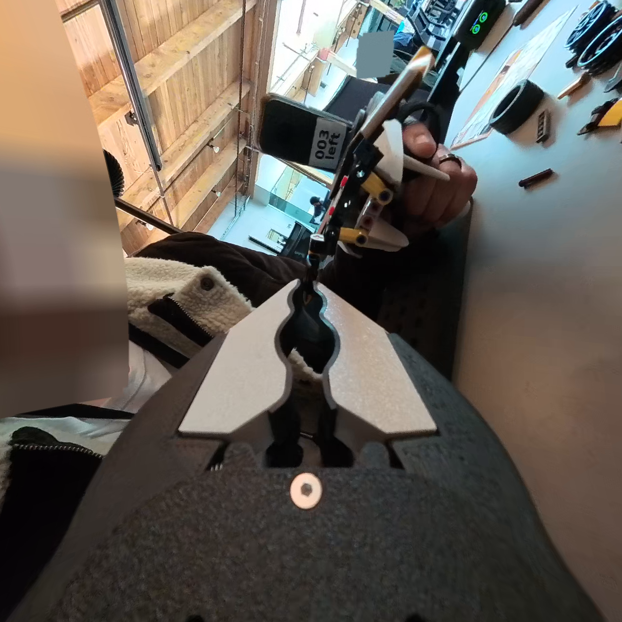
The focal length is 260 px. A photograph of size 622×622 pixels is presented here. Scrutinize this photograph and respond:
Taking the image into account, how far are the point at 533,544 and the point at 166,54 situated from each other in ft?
15.58

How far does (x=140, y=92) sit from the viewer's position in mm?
2642

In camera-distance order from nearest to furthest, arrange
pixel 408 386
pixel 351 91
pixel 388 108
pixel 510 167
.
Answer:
pixel 408 386 < pixel 388 108 < pixel 510 167 < pixel 351 91

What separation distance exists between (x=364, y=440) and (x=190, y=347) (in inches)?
10.02

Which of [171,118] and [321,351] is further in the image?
[171,118]

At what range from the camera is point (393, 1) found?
4.55 metres

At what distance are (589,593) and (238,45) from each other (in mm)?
6474

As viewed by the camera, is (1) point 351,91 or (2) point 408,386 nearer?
(2) point 408,386

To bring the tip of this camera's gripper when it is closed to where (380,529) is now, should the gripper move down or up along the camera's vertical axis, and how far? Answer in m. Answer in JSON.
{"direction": "down", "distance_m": 0.052}

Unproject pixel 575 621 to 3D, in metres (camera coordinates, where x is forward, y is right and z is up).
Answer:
(0.039, 0.039, -0.046)

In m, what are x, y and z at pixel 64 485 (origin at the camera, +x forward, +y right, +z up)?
(0.191, -0.180, -0.128)

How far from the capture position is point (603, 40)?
199 mm

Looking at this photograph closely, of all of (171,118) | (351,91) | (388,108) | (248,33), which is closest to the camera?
(388,108)

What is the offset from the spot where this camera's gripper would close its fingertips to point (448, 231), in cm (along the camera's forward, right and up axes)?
(13.1, 15.0, 7.1)

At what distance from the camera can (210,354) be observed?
0.09 m

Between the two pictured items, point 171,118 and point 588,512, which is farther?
point 171,118

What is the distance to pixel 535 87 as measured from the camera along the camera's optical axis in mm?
257

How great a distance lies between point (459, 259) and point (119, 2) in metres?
4.22

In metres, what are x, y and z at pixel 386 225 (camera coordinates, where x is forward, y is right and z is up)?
(0.198, 0.058, 0.065)

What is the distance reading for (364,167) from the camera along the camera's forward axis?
0.12 meters

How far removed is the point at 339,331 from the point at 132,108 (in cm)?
407.9

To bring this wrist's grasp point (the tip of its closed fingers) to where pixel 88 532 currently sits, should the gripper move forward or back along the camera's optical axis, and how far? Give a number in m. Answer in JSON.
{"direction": "back", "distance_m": 0.105}

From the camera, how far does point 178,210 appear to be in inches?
194.49

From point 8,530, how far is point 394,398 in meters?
0.26

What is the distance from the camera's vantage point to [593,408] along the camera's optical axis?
0.374ft

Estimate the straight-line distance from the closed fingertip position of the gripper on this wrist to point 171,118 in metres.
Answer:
5.13

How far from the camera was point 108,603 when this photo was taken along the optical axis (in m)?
0.04
